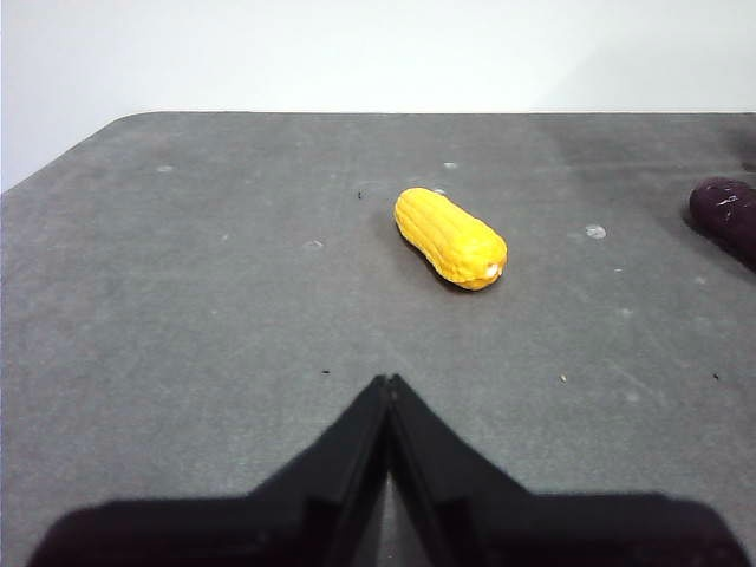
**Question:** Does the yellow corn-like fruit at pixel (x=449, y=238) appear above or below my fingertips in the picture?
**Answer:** Above.

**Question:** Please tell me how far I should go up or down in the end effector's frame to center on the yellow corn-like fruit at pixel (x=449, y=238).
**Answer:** 2.8 cm down.

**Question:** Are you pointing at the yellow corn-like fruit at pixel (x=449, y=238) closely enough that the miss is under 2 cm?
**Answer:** No.

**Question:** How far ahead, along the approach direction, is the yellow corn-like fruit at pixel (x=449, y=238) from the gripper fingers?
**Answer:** 25.1 cm.

